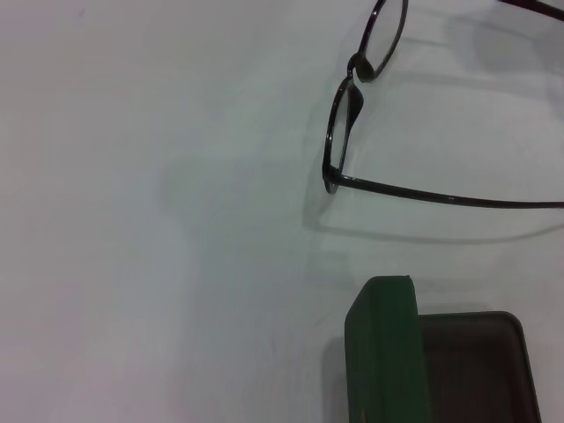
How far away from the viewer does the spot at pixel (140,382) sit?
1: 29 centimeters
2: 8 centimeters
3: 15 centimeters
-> 1
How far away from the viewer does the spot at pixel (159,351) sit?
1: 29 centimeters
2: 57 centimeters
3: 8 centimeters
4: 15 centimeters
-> 1
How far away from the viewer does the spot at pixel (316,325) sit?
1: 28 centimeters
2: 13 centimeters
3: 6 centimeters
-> 1
